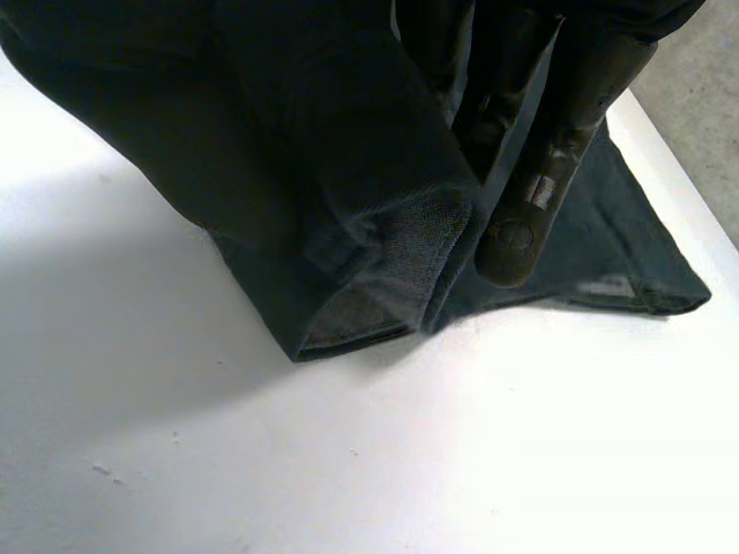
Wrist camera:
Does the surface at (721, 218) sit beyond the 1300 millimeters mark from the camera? No.
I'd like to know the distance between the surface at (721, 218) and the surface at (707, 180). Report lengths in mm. 55 millimeters.
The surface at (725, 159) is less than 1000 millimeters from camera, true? Yes.
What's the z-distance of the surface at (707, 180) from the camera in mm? 611 millimeters.
